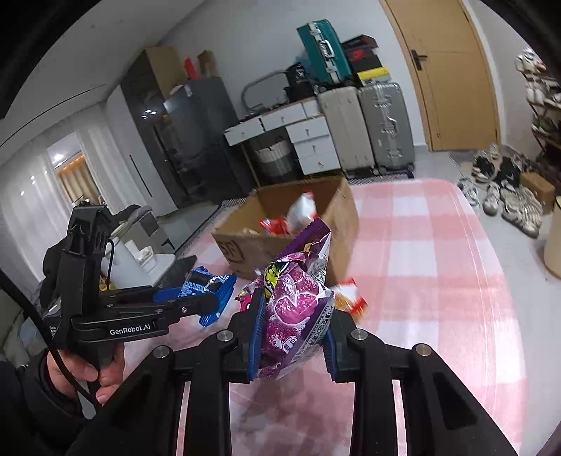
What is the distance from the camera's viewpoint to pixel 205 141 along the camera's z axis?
218.2 cm

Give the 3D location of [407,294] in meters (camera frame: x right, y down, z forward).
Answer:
(0.165, 0.075, 0.264)

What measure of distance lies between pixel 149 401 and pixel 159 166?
363.8cm

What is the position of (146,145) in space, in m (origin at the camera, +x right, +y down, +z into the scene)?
(-2.257, -1.515, 2.596)

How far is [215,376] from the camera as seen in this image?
5.5cm

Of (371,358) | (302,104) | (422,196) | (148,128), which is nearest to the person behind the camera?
(371,358)

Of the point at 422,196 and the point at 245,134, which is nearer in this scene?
the point at 422,196

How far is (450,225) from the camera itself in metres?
0.327

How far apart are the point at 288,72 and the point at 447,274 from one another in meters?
2.165

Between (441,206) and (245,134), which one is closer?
(441,206)

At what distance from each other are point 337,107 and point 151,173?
2.987m

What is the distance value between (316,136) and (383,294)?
188.7 cm

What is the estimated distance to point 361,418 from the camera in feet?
0.135

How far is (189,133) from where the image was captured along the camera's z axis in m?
2.175

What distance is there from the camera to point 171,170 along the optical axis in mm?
2801

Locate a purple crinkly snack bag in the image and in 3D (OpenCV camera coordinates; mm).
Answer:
[298, 302], at (4, 28, 96)

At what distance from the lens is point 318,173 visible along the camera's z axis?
2.149 metres

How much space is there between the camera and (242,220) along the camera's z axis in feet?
1.464
